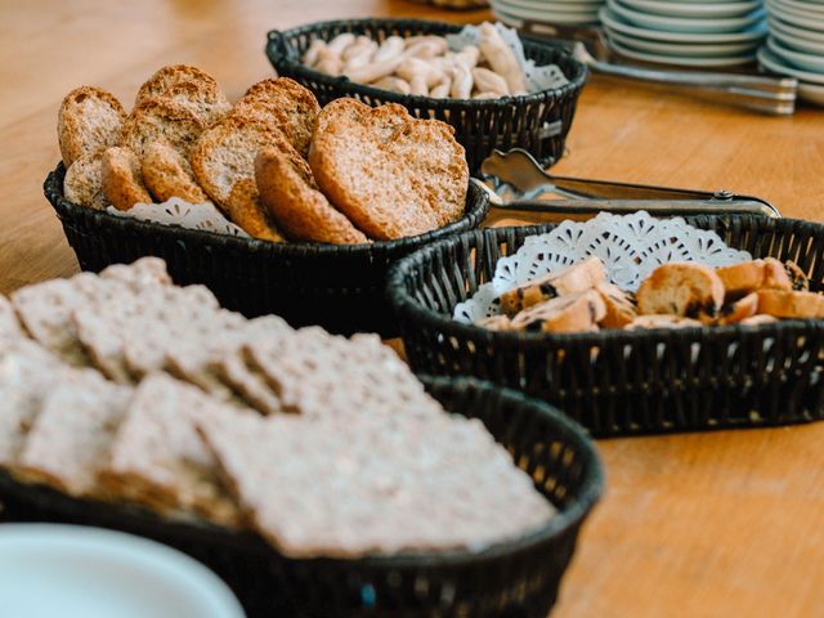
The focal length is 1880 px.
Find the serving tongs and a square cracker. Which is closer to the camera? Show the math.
Serving tongs: at (595, 195), depth ≈ 118.2 cm
Square cracker: at (375, 484), depth ≈ 74.1 cm
Comparison: 74.1 < 118.2
Answer: square cracker
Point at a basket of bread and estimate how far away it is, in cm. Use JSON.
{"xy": [260, 193], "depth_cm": 100.2}
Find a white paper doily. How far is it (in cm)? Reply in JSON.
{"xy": [609, 245], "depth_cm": 101.6}
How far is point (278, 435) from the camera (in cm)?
75.3
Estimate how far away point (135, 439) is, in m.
0.738
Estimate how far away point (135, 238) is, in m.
1.023
